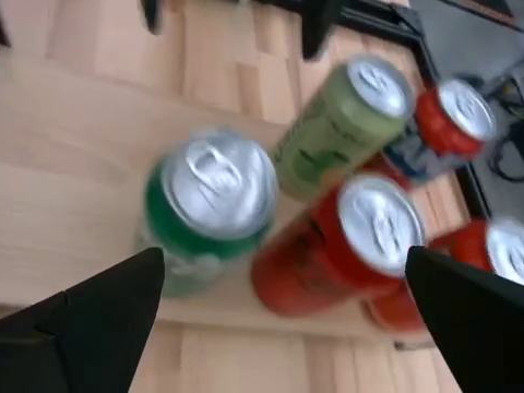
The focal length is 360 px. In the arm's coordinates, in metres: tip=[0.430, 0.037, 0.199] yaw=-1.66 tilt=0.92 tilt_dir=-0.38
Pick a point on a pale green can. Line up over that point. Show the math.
Pale green can: at (330, 129)
Going straight down, the gripper lands at: (179, 341)
Error right in the picture ≈ 0.070 m
Error up in the picture ≈ 0.127 m
Picture right, in the arm's axes = (cos(yaw), sin(yaw)) = (cos(-1.66), sin(-1.66)) = (-0.089, -0.996)
Picture up, in the arm's axes = (-sin(yaw), cos(yaw)) = (0.996, -0.089)
Move = error right * picture right + error up * picture up = 0.070 * (-0.089, -0.996) + 0.127 * (0.996, -0.089) = (0.120, -0.081) m
Target = tip + move = (0.430, 0.037) + (0.120, -0.081) = (0.550, -0.044) m
Distance to move = sqrt(0.120^2 + (-0.081)^2) = 0.145 m
Lined up before the move (within 0.02 m)? 0.145 >= 0.02, so no
